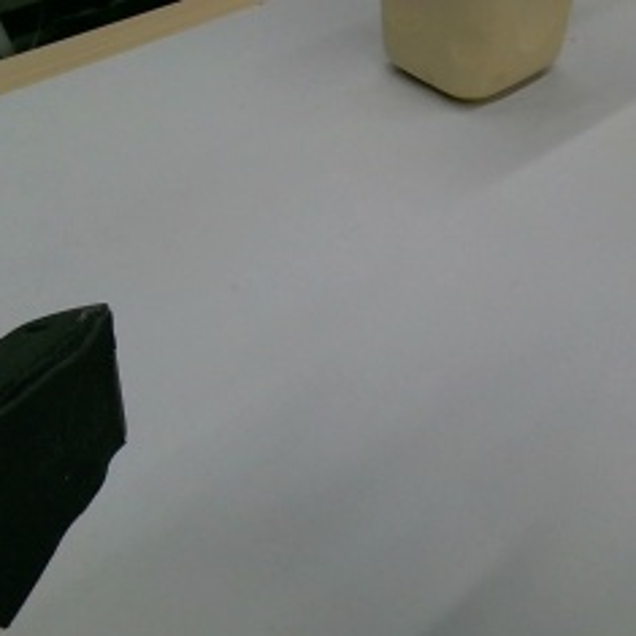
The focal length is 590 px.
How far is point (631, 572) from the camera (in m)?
0.155
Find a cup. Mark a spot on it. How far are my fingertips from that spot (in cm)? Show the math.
Where the fingertips would meet: pixel (421, 358), depth ≈ 11.2 cm
Cup: pixel (480, 47), depth ≈ 28.2 cm
Ahead = object depth - fingertip depth = 28.2 - 11.2 = 17.0 cm
Right of the fingertips ≈ 4.5 cm
Down from the fingertips ≈ -14.0 cm
Total distance = sqrt(ahead^2 + right^2 + down^2) = sqrt(17.0^2 + 4.5^2 + (-14.0)^2) = 22.5 cm
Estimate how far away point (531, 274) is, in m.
0.228
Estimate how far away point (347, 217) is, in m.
0.253
